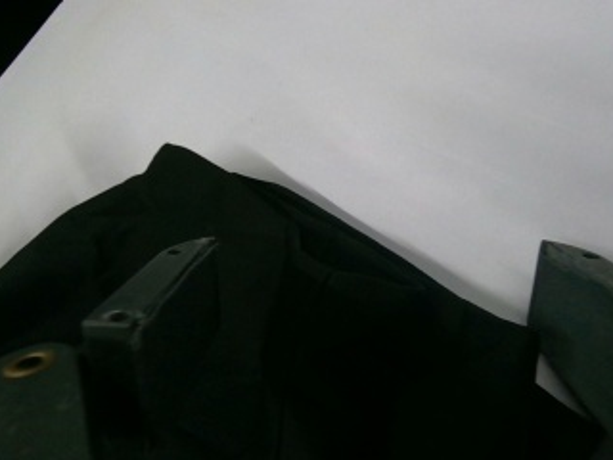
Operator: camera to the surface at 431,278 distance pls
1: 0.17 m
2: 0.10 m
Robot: 2: 0.10 m
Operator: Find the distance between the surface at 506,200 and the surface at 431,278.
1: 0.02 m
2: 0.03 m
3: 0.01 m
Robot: 2: 0.03 m
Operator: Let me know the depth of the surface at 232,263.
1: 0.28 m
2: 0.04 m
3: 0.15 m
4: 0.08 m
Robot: 3: 0.15 m
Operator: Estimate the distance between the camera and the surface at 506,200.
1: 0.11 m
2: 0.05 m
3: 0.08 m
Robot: 1: 0.11 m
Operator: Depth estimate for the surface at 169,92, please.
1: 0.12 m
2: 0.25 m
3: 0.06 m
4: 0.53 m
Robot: 2: 0.25 m
